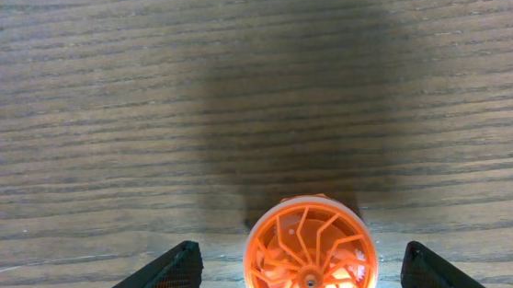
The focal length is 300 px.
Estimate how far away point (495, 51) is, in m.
0.135
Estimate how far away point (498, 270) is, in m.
0.134
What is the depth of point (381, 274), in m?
0.136
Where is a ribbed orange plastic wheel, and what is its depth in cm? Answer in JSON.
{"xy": [311, 258], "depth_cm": 10.9}
